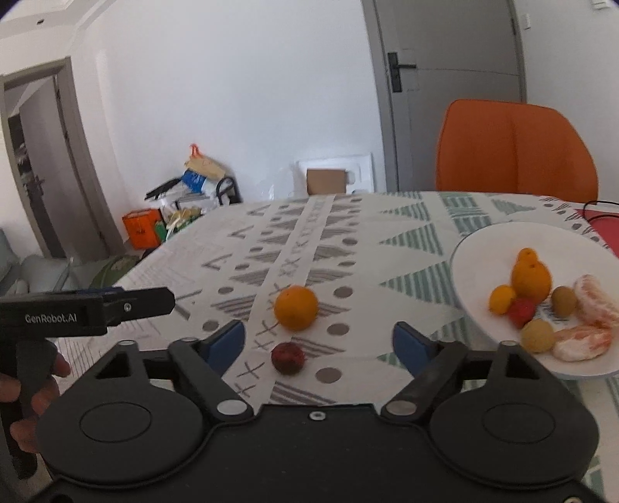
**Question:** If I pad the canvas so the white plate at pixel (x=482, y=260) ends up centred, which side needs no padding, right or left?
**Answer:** left

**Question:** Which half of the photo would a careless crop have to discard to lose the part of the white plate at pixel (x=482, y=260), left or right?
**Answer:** right

